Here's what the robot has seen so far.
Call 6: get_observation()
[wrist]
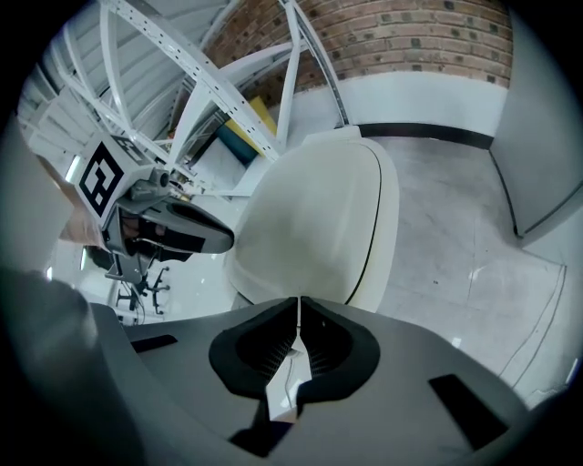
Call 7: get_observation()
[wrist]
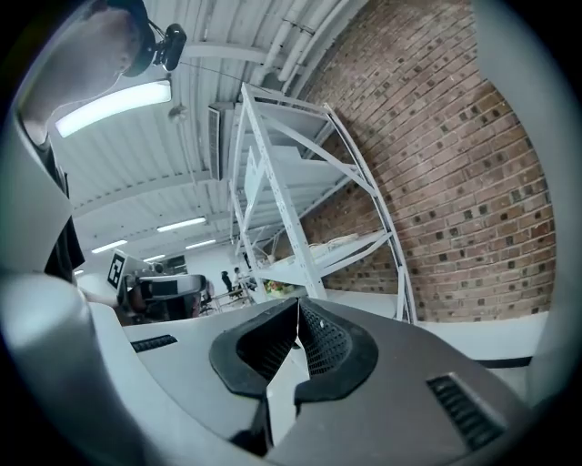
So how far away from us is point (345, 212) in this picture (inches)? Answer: 41.4
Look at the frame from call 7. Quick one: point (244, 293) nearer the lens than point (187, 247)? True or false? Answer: True
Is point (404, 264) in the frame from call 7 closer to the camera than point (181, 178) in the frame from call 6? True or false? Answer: True
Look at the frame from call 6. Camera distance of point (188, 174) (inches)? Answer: 33.4
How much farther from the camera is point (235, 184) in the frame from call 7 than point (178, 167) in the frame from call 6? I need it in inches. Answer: 15.2
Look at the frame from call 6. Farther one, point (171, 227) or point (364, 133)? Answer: point (364, 133)
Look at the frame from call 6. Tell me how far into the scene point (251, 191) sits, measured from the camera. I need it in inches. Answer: 27.9
